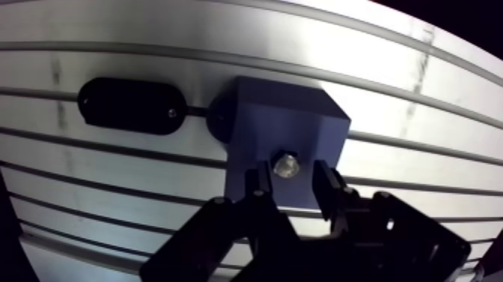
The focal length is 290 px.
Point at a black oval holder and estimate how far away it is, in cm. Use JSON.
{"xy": [130, 106], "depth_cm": 23.0}
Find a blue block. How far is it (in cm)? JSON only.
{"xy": [288, 123], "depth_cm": 17.5}
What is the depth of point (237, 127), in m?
0.17
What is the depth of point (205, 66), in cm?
23.1
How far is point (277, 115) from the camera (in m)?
0.17
